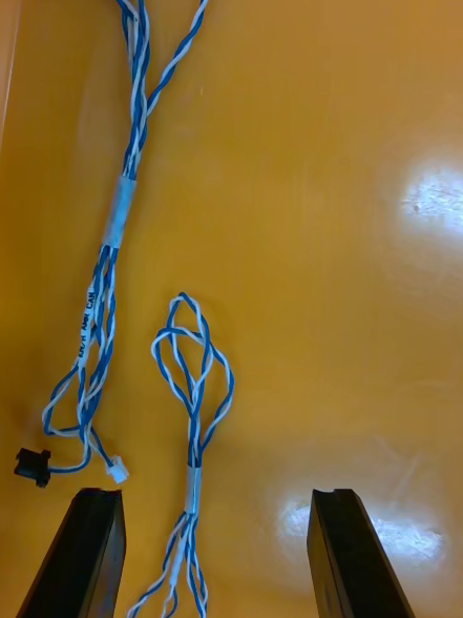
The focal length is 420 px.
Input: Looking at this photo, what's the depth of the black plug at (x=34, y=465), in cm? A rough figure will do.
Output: That's 13 cm.
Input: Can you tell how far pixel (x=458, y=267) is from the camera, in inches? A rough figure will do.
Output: Roughly 5 in.
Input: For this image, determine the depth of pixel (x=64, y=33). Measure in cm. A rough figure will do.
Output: The camera is 10 cm from pixel (x=64, y=33).
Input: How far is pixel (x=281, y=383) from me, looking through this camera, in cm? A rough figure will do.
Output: Somewhere near 14 cm.
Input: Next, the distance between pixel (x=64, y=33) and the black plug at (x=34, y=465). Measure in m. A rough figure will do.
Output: About 0.13 m.
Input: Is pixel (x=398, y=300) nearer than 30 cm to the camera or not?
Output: yes
